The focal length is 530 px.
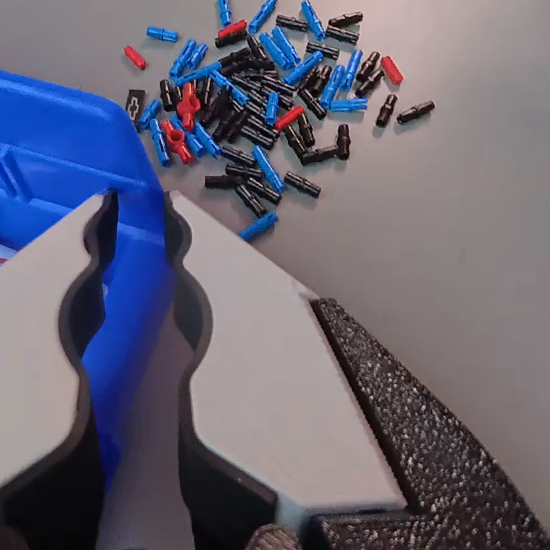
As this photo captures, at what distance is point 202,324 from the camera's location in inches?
3.88

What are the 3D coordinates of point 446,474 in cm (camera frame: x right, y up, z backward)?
(2.0, -2.5, -7.5)

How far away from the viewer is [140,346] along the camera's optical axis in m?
0.155

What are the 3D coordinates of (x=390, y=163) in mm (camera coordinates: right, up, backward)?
(46, 49, -245)

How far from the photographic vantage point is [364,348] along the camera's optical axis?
0.093m

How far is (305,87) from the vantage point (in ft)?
0.827

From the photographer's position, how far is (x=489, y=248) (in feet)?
0.765

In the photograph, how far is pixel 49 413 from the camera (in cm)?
7.0

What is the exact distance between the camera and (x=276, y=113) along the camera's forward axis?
0.240 meters

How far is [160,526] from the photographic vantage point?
7.01 inches

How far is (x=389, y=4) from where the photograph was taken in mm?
282
